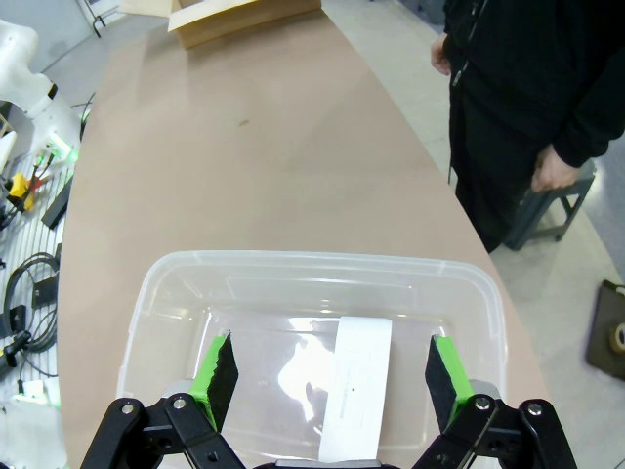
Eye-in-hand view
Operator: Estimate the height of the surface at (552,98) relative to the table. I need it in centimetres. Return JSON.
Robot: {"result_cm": 5.1}
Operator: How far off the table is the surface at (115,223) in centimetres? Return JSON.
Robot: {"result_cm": 0.0}
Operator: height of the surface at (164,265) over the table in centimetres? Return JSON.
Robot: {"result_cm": 10.2}
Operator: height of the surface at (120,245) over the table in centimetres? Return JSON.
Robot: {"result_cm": 0.0}
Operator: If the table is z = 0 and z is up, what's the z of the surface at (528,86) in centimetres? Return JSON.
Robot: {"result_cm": 5.3}
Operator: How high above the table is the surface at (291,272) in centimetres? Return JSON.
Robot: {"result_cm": 8.2}
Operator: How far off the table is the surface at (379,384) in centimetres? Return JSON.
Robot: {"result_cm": 7.1}
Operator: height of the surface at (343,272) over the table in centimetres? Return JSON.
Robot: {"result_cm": 8.7}
